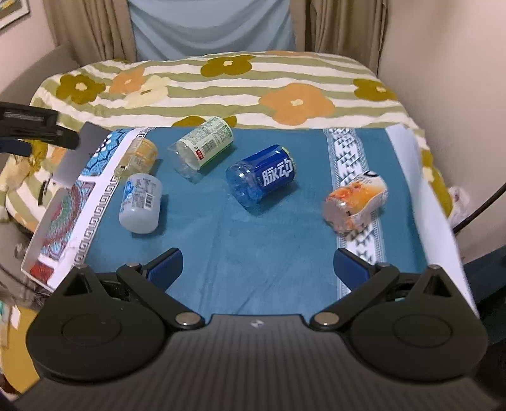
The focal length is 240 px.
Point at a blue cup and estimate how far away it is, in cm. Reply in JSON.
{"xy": [262, 177], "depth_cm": 31.6}
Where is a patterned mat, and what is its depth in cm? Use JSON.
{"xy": [60, 214], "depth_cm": 34.9}
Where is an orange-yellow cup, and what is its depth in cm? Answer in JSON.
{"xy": [139, 156], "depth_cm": 36.5}
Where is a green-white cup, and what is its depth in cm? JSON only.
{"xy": [206, 145], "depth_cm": 37.1}
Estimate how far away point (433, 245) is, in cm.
23.9
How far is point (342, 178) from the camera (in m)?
0.377
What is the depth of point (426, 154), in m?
0.545
